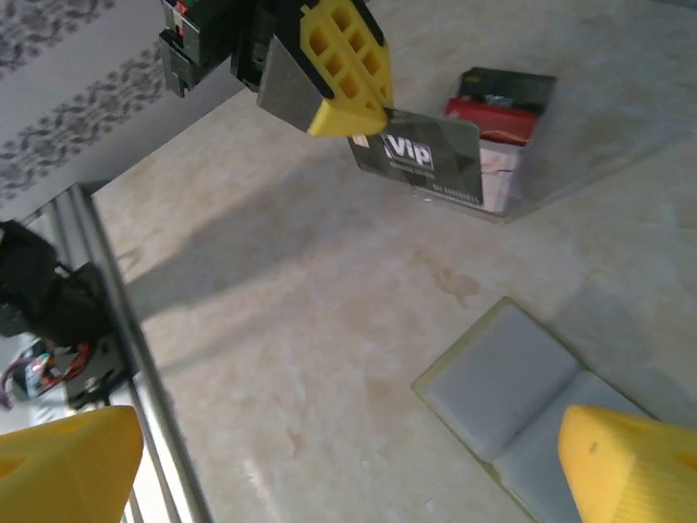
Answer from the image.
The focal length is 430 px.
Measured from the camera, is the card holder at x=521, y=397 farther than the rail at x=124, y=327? no
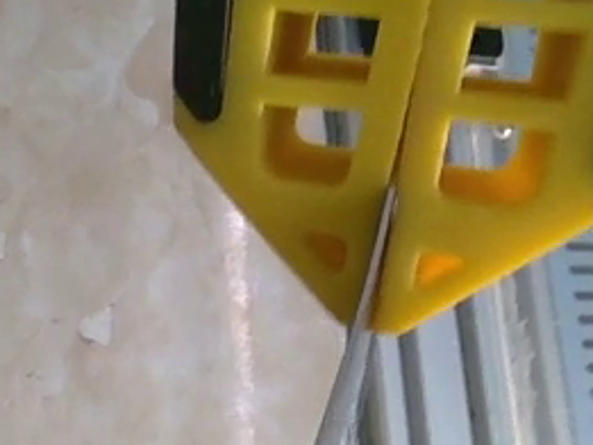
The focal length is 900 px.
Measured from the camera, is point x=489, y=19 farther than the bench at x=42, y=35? no
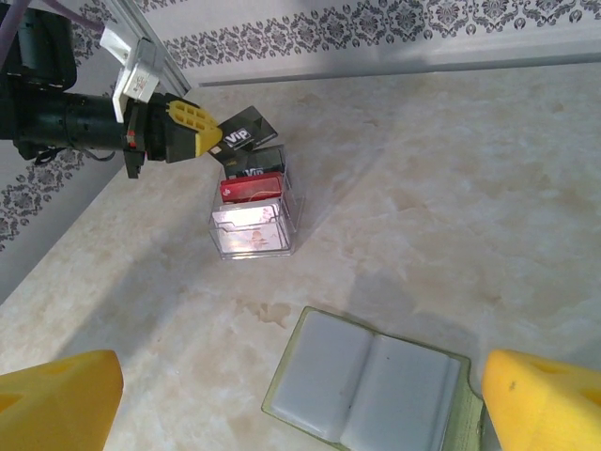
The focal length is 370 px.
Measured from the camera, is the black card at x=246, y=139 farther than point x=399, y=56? no
